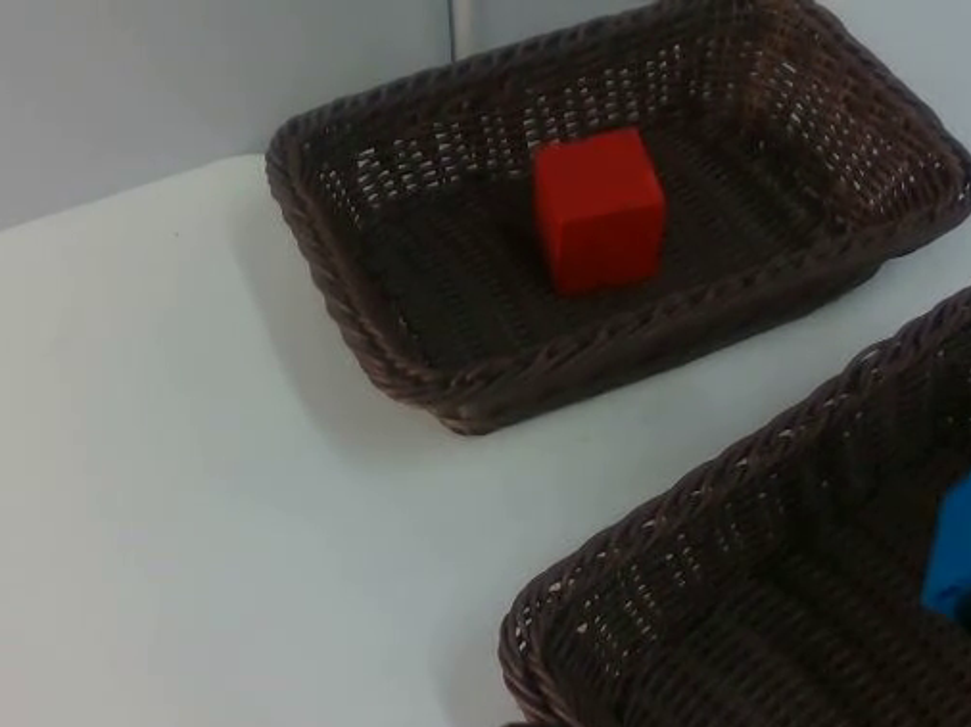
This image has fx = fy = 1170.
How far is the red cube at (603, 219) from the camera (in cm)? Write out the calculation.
Real size ≈ 6.8 cm
Edge pixels: (586, 140), (617, 285)
Apparent size = √((617 - 586)² + (285 - 140)²) = 148 px
Depth = focal length × real size / apparent size = 1170 × 6.8 / 148 = 53.8 cm
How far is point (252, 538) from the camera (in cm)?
51.9
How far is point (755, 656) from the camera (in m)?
0.463
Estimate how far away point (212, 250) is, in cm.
61.8
